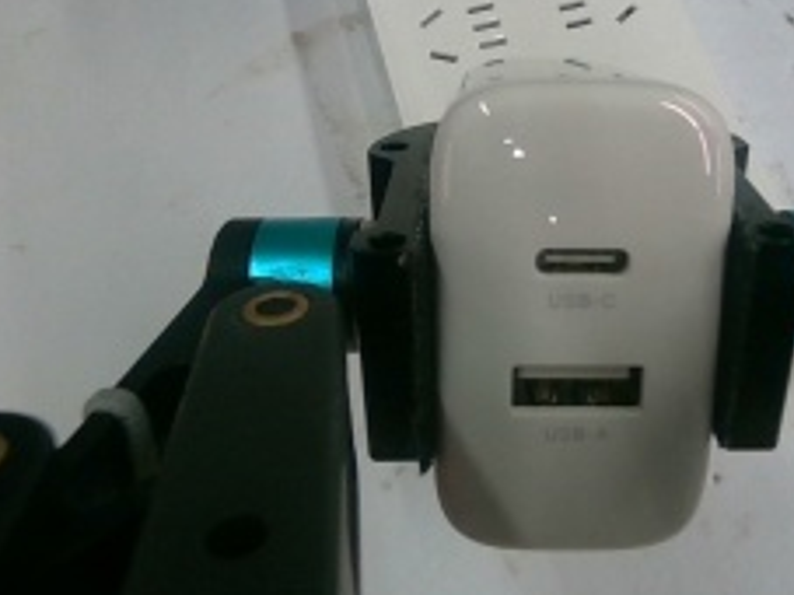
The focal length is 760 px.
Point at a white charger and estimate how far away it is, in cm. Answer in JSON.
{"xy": [585, 166], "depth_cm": 9.0}
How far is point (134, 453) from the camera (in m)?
0.07
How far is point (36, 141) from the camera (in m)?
0.23
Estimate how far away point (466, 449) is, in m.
0.10
